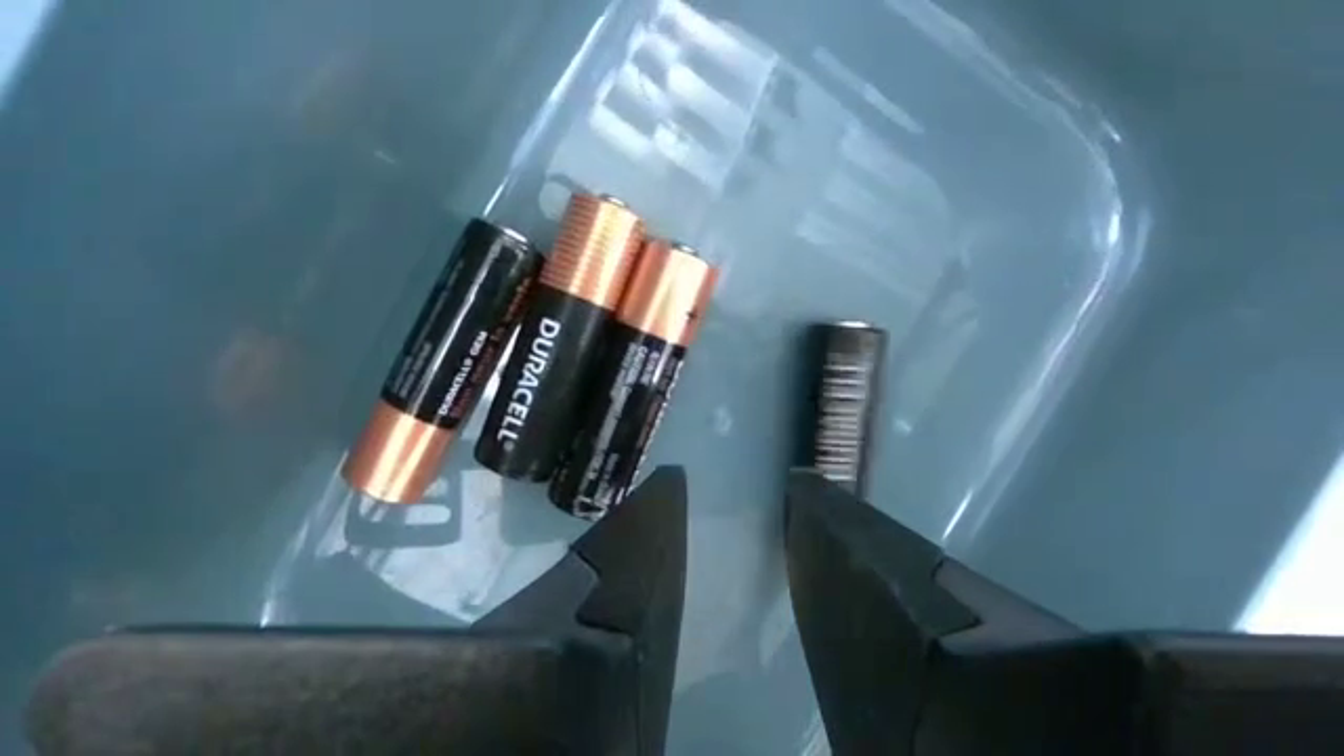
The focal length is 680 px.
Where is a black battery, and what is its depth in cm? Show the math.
Position in the image: (847, 345)
Edge pixels: (806, 403), (879, 411)
Span in the image = sqrt((879 - 806)**2 + (411 - 403)**2) = 73 px
Physical span ~ 1.3 cm
Distance from the camera = focal length * physical span / span in the image = 680 * 1.3 / 73 = 12.1 cm
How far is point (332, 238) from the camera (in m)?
0.09
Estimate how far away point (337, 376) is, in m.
0.10
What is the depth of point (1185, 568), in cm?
10.2
